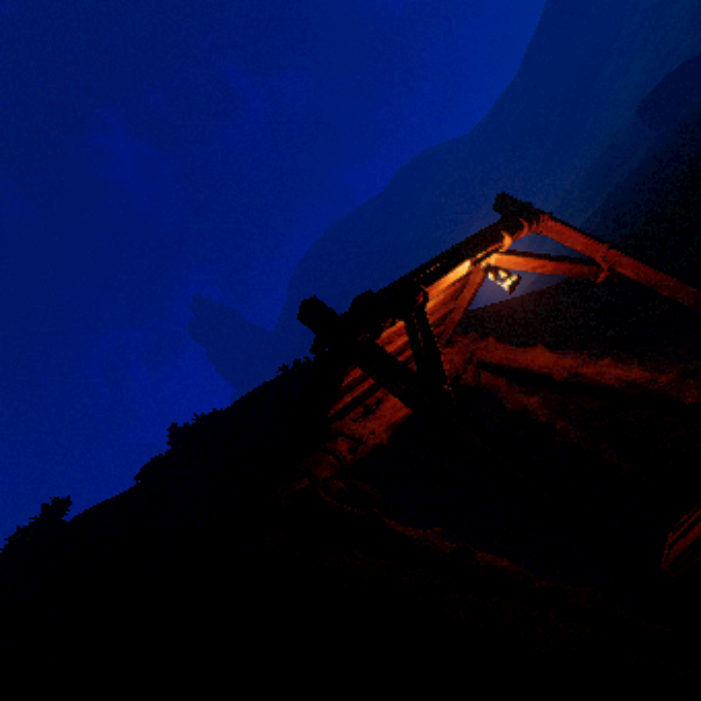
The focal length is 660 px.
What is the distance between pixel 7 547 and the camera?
8.84 metres

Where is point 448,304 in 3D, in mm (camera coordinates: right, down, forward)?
(1398, -670, 10278)

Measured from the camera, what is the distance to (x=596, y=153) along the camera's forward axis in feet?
217

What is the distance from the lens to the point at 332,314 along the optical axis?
21.1ft

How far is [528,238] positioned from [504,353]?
246 ft

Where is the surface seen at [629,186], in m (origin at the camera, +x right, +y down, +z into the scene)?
(15.44, -9.19, 41.15)

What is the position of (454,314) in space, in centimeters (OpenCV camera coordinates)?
(152, -53, 1048)

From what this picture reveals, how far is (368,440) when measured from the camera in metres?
8.57

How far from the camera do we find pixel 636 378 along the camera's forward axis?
9.87 meters

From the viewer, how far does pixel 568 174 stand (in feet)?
276

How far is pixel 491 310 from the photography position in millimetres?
14453

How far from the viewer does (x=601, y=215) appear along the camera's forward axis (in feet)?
135

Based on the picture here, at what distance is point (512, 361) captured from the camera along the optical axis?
10707mm

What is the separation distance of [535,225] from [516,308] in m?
4.75
